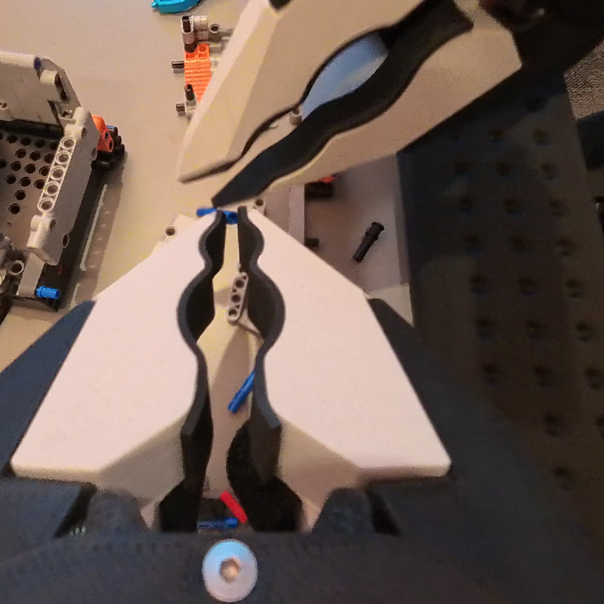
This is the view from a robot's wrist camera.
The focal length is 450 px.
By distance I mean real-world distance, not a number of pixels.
- What distance separates pixel <286, 334> from pixel <195, 73>? Write numbers in words.
- Two hundred thirty-four millimetres.
- Camera-to-pixel <335, 142> range? Write numbers in words.
- One hundred thirty-eight millimetres.
- From where the camera is, is pixel <499, 312> the more distant one compared to pixel <29, 491>? Reply YES or NO.
- YES.
- is pixel <195, 73> further away than 140 millimetres from cam
Reply YES or NO.
- YES.
- Say how far pixel <499, 312> is from pixel <335, 142>. Write numbers in words.
- One hundred forty millimetres.
- Along the viewing direction, how far away is pixel <286, 334>? Write numbers in words.
- Eighty-eight millimetres.
- Depth estimate for pixel <482, 295>, please. Write numbers in words.
- Two hundred thirty-eight millimetres.
- How far away from the viewer does pixel <11, 36> sit? Write numbers in words.
- Two hundred fifty-three millimetres.
